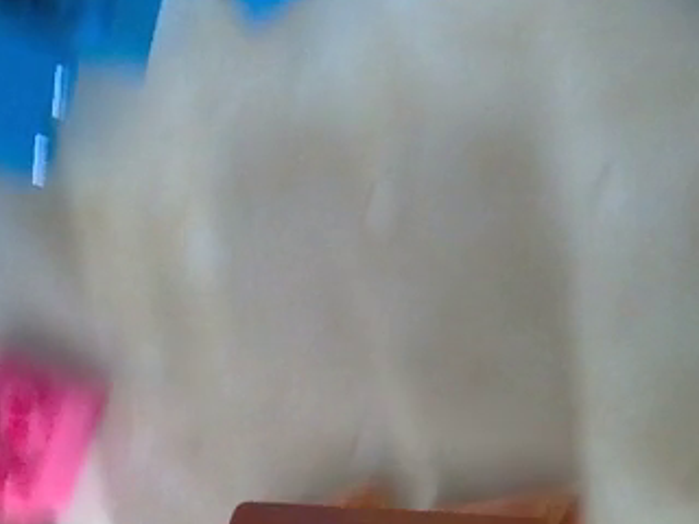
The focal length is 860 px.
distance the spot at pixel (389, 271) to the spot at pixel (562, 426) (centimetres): 5.2
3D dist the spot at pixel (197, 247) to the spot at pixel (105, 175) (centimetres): 3.0
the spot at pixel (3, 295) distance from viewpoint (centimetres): 21.5
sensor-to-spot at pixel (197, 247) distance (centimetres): 20.7
